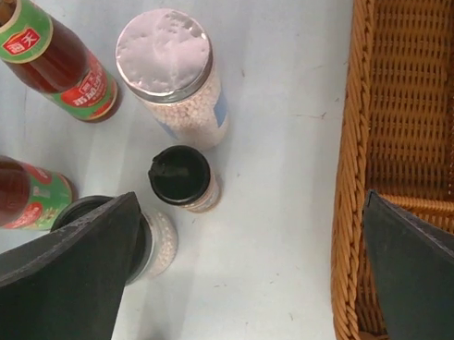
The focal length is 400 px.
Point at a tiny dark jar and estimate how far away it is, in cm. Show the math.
Location: (181, 176)
Endpoints: (156, 195), (210, 167)
Apparent span = sqrt((210 - 156)^2 + (195 - 167)^2) = 61 px
Physical span: about 4.0 cm
Depth = focal length * physical span / apparent span = 400 * 4.0 / 61 = 26.2 cm
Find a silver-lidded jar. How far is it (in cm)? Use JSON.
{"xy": [172, 63], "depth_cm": 23.4}
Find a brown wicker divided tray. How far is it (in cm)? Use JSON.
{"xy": [357, 124], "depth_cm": 31.5}
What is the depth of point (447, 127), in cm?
36.7
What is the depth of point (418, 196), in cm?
35.7
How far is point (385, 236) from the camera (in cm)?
12.6
